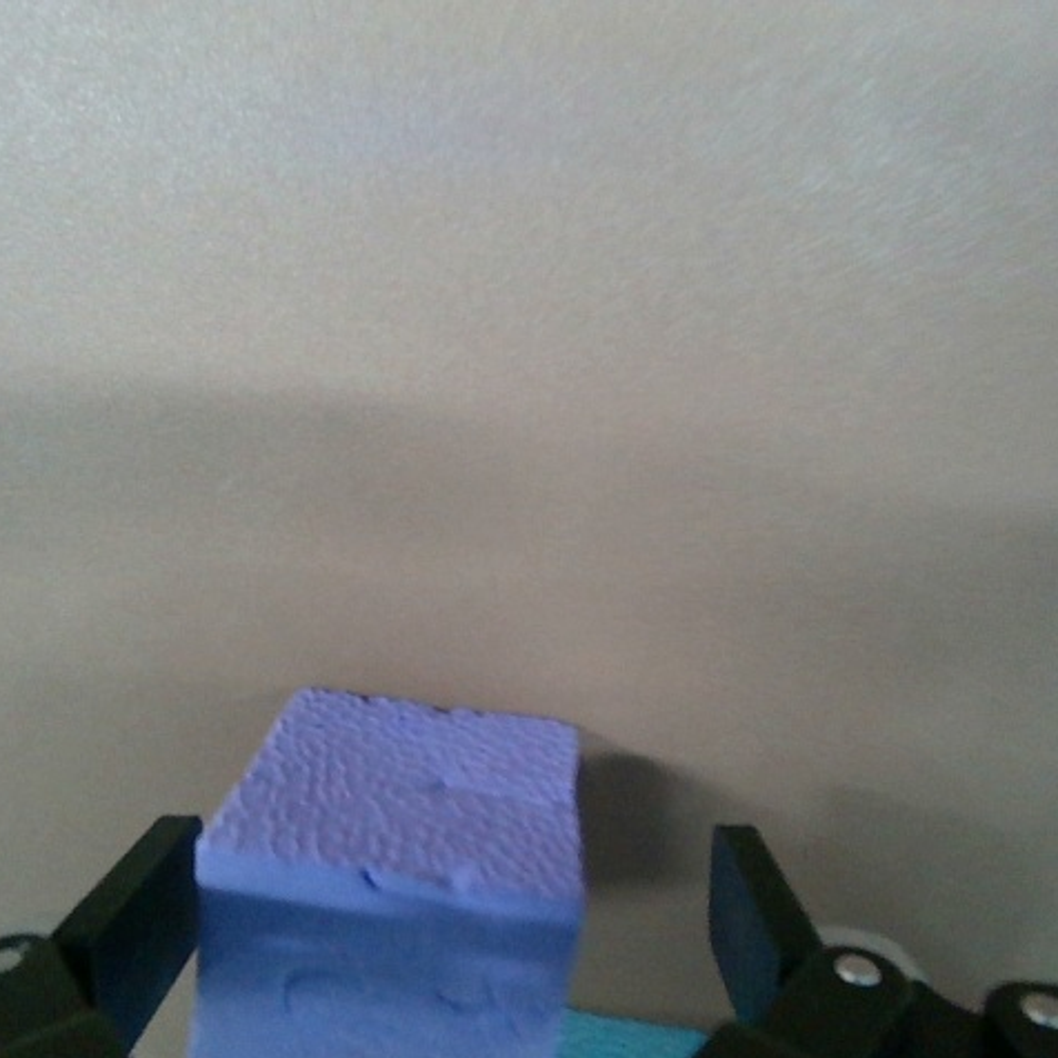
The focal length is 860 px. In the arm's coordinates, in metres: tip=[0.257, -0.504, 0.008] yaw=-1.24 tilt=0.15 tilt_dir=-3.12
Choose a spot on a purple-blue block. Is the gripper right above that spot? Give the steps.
Purple-blue block: at (390, 879)
Going straight down, the gripper lands at: (459, 868)
Error right in the picture ≈ -0.005 m
Error up in the picture ≈ 0.026 m
Picture right, in the arm's axes = (cos(yaw), sin(yaw)) = (cos(-1.24), sin(-1.24)) = (0.325, -0.946)
Picture up, in the arm's axes = (-sin(yaw), cos(yaw)) = (0.946, 0.325)
Move = error right × picture right + error up × picture up = -0.005 × (0.325, -0.946) + 0.026 × (0.946, 0.325) = (0.023, 0.013) m
Target = tip + move = (0.257, -0.504) + (0.023, 0.013) = (0.280, -0.491) m
Distance to move = √(0.023² + 0.013²) = 0.026 m
Lined up (within 0.02 m)? 0.026 ≥ 0.02, so no
